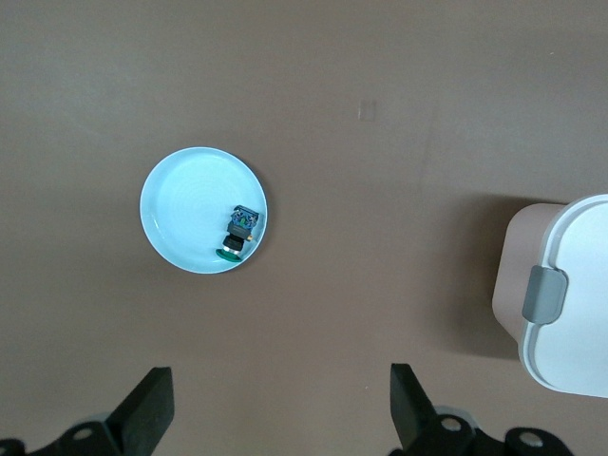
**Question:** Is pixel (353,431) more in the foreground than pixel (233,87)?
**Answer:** No.

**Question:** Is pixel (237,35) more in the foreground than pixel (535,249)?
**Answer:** No.

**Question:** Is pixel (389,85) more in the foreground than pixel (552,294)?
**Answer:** No.

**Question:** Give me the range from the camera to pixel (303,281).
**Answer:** 22.3 inches.

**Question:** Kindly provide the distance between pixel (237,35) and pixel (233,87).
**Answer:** 2.7 inches.

